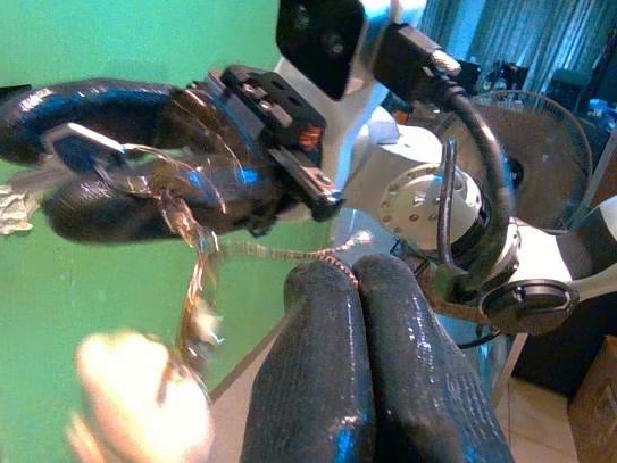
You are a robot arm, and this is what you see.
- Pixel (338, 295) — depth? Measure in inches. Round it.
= 3
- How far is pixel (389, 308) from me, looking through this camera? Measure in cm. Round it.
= 7
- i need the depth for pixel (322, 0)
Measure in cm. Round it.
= 15
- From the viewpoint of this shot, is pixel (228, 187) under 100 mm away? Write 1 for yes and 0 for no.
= 0
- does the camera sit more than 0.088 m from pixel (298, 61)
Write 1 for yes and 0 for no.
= 1
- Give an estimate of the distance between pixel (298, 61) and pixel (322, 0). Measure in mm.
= 27
